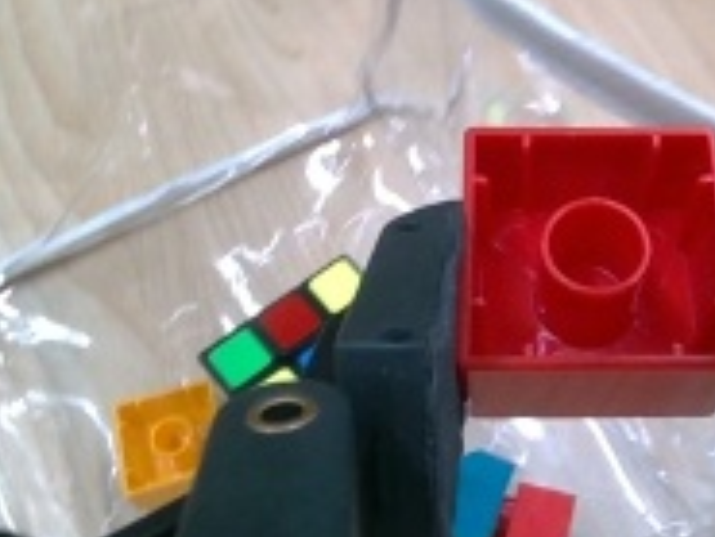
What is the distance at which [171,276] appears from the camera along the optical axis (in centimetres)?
34.5

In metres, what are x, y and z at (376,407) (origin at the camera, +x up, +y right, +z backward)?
(-0.012, 0.002, -0.074)

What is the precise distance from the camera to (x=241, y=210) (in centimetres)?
35.8

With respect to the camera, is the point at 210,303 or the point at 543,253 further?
the point at 210,303

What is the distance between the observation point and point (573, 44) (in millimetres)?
133

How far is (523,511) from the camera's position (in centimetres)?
26.5

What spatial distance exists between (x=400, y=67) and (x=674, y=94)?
26.2cm

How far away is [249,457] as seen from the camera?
67 mm

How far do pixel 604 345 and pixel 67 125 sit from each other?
1.083ft

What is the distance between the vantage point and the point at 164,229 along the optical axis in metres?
0.354

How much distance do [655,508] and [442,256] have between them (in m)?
0.245

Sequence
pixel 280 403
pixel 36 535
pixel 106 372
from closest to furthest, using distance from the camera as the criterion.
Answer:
pixel 280 403 < pixel 36 535 < pixel 106 372

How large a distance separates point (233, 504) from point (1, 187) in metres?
0.338

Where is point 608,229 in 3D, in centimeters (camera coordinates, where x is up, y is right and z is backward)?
(0.5, 3.1, -10.0)

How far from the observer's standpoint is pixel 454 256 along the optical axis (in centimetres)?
9.1

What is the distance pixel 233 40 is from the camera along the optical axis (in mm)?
405

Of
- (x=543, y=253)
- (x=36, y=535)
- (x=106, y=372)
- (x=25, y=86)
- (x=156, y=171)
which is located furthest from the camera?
(x=25, y=86)

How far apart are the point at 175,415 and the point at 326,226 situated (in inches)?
3.87

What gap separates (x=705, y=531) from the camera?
0.955ft

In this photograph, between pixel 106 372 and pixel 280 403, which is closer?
pixel 280 403

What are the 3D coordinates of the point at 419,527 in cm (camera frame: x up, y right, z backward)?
(-2.3, 0.6, -7.7)

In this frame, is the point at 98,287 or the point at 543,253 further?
the point at 98,287

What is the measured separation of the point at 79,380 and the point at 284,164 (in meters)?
0.115
